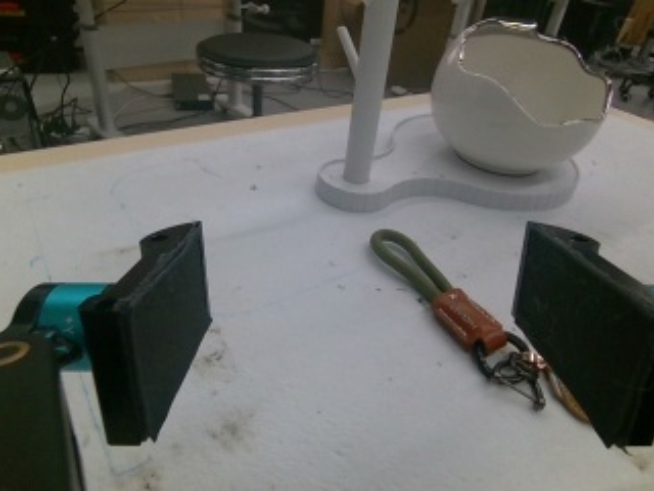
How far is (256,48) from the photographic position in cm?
113.6

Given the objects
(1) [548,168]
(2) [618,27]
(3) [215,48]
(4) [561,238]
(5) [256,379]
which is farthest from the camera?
(2) [618,27]

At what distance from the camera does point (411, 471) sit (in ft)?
0.573

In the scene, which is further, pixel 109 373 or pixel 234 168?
pixel 234 168

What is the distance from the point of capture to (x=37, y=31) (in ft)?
7.200

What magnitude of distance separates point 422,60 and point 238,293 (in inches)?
108.19

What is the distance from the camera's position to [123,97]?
2.149 metres

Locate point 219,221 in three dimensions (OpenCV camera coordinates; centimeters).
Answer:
(-7.2, -1.6, 29.7)

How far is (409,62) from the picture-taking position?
8.726ft

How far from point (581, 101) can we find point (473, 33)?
0.105m

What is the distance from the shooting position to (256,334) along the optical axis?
222mm

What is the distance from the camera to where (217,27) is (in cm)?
180.7

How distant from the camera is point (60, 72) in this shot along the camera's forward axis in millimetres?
2314

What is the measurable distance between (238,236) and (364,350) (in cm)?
11.6

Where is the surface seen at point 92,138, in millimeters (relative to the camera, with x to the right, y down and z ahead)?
(-907, -416, 1703)

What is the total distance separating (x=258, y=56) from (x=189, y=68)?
1441 mm

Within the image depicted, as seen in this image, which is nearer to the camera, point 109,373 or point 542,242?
point 109,373
